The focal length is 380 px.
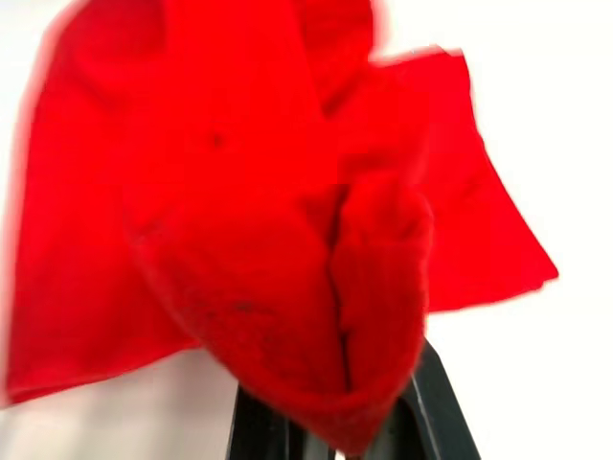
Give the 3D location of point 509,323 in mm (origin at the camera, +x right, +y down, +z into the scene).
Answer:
(83, 40, 153)

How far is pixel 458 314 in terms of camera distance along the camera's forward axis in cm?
15.0

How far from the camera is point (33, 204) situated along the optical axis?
0.161 m

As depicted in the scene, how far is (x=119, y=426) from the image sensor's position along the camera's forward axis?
5.48 inches

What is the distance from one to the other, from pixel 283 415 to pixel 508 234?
135mm

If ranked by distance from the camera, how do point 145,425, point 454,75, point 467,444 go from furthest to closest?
point 454,75 → point 145,425 → point 467,444

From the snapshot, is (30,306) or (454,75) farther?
(454,75)

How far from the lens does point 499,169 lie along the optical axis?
19.0 centimetres

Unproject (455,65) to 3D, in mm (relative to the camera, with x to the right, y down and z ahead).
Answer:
(81, -88, 202)

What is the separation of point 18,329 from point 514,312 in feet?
0.639

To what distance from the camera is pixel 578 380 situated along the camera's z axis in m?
0.144

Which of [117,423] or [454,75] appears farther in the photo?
[454,75]

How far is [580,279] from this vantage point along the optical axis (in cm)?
16.2

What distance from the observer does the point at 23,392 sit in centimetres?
13.2

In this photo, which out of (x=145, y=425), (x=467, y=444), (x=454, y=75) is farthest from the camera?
(x=454, y=75)

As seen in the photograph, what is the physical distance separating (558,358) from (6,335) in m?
0.219

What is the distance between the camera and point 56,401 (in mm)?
138

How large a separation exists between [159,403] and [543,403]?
0.146 metres

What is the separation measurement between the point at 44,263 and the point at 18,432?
0.063 meters

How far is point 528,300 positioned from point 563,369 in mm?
29

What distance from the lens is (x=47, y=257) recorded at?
14.9 cm

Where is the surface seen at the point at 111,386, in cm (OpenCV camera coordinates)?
(-7.3, 6.0, 13.9)

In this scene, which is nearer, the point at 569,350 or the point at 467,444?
the point at 467,444
